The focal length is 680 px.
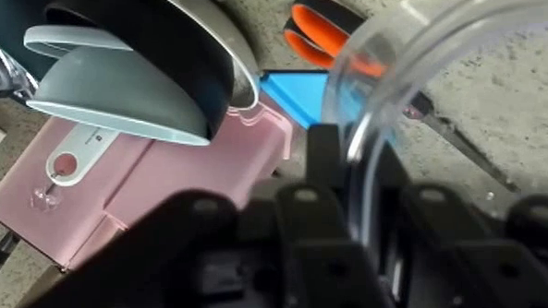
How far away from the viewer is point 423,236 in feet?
0.41

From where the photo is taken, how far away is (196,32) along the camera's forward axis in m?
0.48

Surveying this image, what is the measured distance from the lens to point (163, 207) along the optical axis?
124 millimetres

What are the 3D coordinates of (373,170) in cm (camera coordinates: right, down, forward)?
(2.1, 0.3, 15.0)

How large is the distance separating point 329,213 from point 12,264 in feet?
2.92

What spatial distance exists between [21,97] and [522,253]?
0.65 m

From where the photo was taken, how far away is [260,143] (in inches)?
24.58

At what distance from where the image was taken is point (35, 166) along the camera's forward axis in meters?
0.60

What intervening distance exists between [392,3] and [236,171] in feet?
0.94

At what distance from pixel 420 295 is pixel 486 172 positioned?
0.37 metres

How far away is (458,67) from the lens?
0.39 meters

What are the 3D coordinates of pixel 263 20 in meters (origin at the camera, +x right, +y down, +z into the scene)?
(-0.008, -0.096, 0.479)

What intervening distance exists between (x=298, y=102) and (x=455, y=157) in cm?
13.4

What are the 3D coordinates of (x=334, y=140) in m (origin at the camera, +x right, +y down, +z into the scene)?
(0.014, -0.003, 0.157)

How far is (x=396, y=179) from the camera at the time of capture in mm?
148

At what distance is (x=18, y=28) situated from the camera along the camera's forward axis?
1.854 feet

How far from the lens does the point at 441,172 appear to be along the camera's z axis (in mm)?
531

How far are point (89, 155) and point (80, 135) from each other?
20 mm
